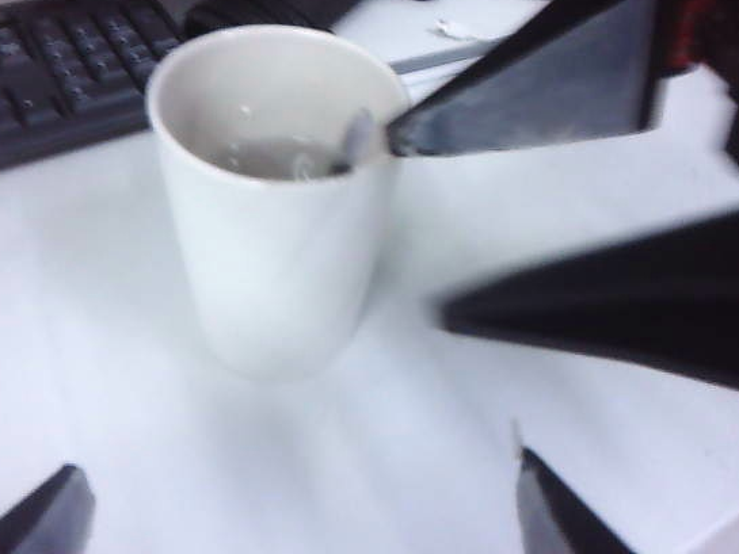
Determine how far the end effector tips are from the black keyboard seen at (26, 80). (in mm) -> 305 mm
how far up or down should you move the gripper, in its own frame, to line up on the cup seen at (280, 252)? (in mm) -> down 21 mm
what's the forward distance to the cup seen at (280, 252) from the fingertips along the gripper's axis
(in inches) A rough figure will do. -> 4 in
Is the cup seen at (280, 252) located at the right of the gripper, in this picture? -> no
